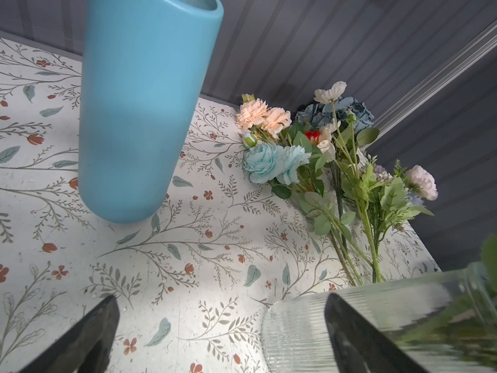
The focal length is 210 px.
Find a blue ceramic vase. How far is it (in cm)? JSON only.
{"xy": [149, 40], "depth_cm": 10.9}
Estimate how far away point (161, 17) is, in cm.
10.2
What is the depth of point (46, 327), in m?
0.176
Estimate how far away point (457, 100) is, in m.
0.560
